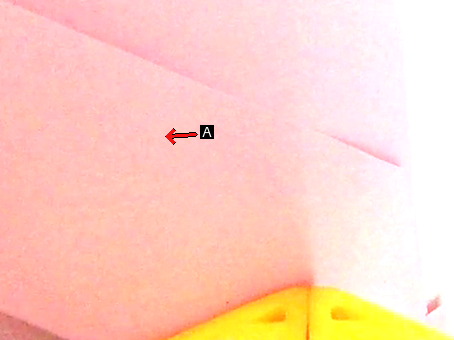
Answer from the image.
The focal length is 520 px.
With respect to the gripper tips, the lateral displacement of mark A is 0.7 inches left.
